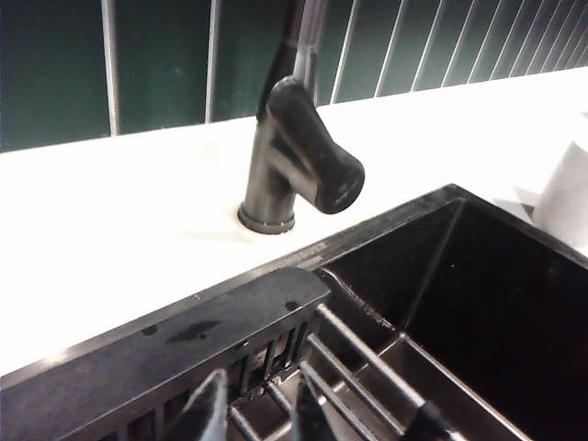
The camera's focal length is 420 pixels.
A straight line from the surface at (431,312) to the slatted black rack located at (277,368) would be 270 millimeters long.
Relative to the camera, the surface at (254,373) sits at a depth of 281 millimeters.
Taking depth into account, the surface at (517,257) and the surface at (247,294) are 292 millimeters apart.
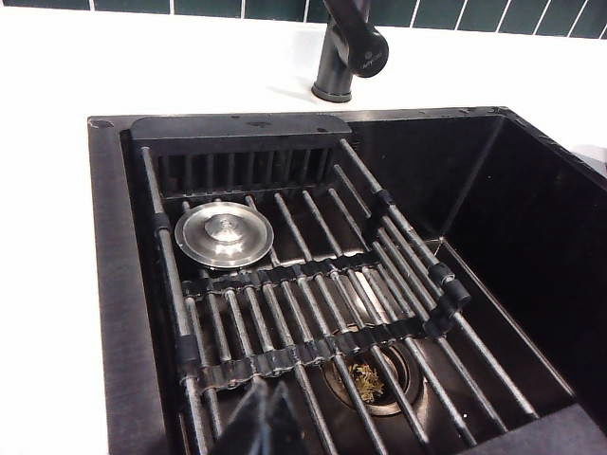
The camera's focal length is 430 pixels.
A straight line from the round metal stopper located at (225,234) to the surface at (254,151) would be 91 millimeters long.
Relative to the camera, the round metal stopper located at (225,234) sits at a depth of 374 millimeters.
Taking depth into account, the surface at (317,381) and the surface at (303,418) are 47 millimeters apart.
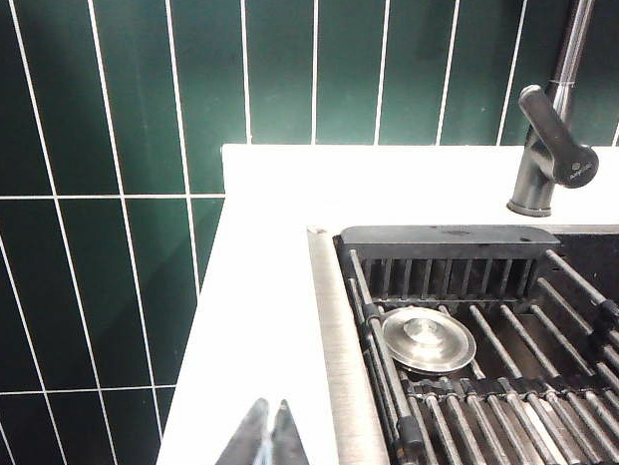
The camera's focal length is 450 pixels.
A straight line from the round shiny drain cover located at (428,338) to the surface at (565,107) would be 282 millimeters long.
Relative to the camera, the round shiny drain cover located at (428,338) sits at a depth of 383 millimeters.
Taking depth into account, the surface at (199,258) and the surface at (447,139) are 352 millimeters apart.
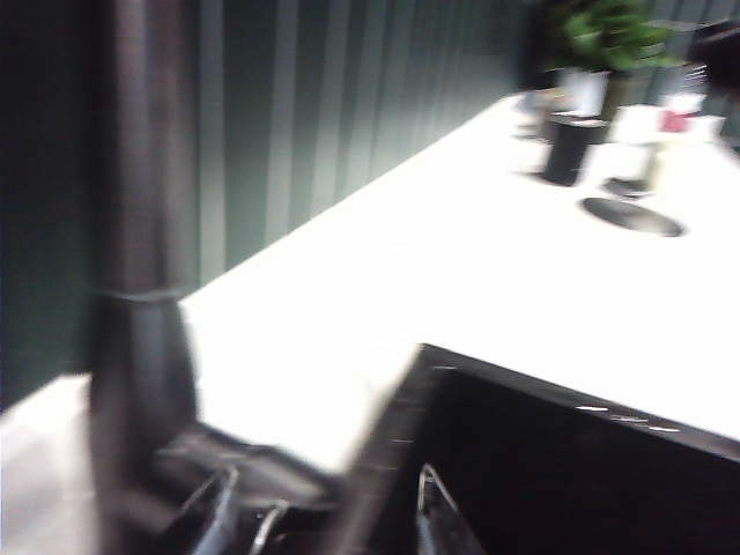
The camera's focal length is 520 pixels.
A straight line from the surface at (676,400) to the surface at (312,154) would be 345 millimeters long.
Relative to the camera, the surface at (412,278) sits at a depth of 524 millimeters.
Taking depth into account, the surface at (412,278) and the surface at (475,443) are 187 millimeters apart.
